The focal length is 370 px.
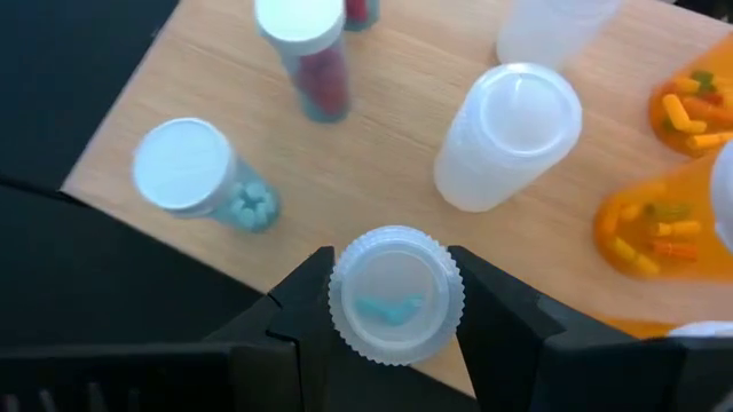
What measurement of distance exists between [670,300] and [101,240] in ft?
0.913

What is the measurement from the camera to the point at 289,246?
0.157 meters

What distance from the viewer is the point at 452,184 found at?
13.7 cm

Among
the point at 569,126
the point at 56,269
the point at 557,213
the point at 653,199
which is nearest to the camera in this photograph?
the point at 569,126

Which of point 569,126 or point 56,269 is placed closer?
point 569,126

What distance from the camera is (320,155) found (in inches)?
6.47

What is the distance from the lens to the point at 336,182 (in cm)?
16.2

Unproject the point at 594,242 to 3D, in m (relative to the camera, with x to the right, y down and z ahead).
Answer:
(0.094, 0.015, 0.151)

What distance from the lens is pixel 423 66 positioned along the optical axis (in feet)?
0.558

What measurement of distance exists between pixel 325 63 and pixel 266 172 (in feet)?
0.201

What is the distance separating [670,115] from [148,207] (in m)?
0.224

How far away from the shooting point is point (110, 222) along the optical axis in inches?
8.32

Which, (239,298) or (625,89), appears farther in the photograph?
(239,298)

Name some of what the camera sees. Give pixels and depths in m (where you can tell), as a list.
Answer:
- blue-pill bottle (188,172): 0.100 m
- shelf (378,172): 0.161 m
- red bottle (306,52): 0.111 m
- clear bottle (396,293)
- white bottle (511,131): 0.099 m

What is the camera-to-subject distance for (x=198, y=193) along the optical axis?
0.098 meters

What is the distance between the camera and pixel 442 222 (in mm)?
156

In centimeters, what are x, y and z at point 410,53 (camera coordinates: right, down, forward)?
(2.1, -7.1, 17.2)

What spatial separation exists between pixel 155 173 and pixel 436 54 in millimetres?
130
